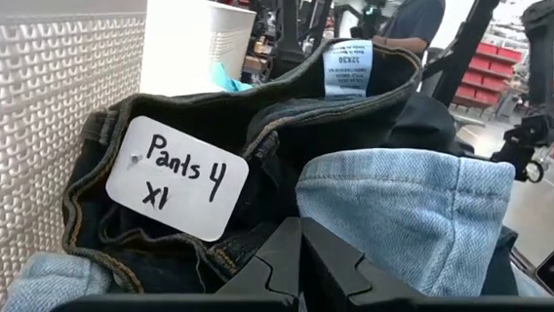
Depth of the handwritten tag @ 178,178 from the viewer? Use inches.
That's 4.9 in.
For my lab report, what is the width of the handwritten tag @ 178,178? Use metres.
Maybe 0.036 m.
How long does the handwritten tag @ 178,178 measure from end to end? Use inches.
I'd say 2.0 in.
